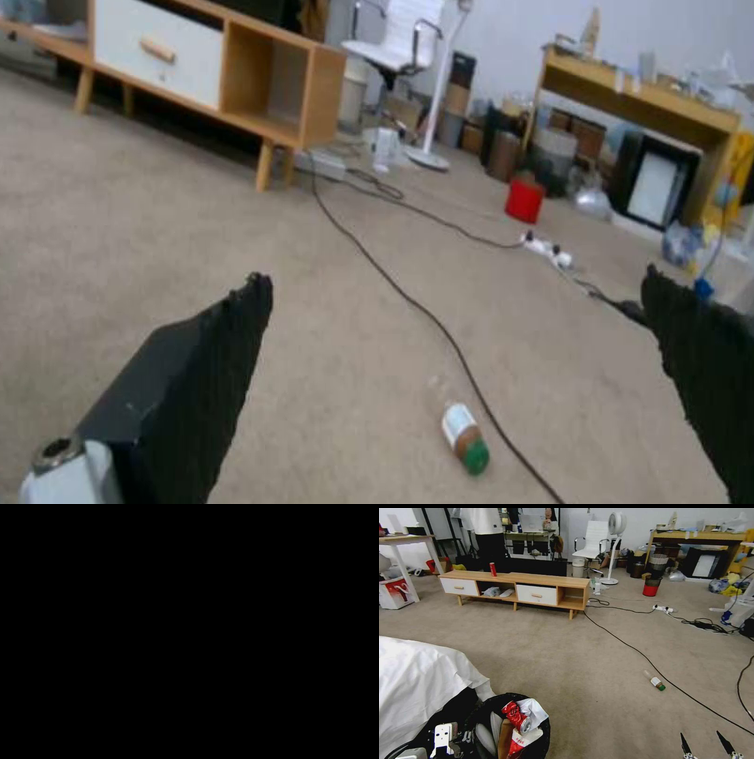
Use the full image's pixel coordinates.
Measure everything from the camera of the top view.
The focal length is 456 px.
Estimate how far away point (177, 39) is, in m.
1.395
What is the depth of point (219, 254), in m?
1.023
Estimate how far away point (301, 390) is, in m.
0.731
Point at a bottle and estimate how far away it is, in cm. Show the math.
Pixel: (464, 436)
Opposite edges: (433, 379), (483, 471)
Size in pixels = √((483 - 433)² + (471 - 379)²) = 105 px
Real size ≈ 16.2 cm
Depth = focal length × real size / size in pixels = 456 × 16.2 / 105 = 70.4 cm
